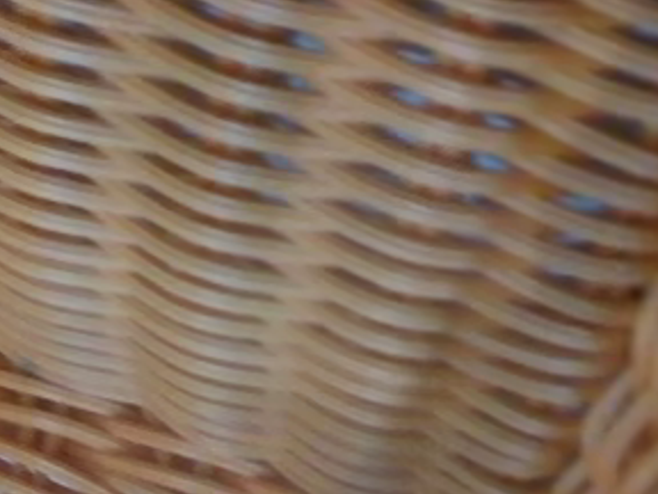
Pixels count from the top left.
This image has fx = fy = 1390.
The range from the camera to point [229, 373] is 18.7 centimetres.
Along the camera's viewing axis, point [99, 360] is 19.6 centimetres out.
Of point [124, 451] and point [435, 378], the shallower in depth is point [435, 378].
